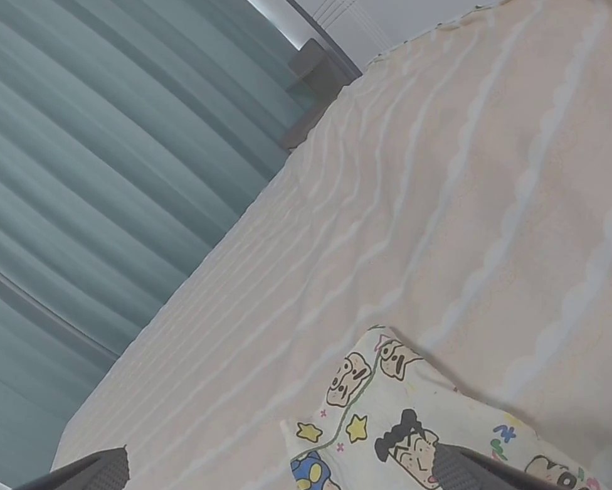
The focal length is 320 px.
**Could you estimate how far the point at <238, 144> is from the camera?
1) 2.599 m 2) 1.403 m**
2

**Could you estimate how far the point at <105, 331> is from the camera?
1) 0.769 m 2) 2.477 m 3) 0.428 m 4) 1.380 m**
4

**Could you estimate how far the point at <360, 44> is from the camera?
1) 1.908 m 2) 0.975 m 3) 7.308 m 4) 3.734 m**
2

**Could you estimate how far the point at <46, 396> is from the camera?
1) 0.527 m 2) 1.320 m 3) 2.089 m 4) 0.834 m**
2

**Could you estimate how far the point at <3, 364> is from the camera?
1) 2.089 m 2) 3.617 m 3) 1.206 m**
3

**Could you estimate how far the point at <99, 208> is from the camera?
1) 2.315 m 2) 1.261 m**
2

